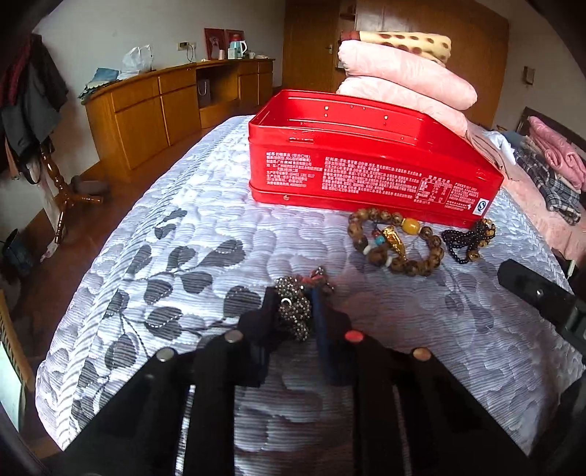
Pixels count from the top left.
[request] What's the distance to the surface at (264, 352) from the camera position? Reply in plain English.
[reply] The camera sees the surface at (264, 352) at a depth of 7 centimeters.
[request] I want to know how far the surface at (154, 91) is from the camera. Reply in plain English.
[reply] The distance between the lens and the surface at (154, 91) is 102 centimeters.
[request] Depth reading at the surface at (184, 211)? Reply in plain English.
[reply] From the lens, the surface at (184, 211) is about 18 centimeters away.
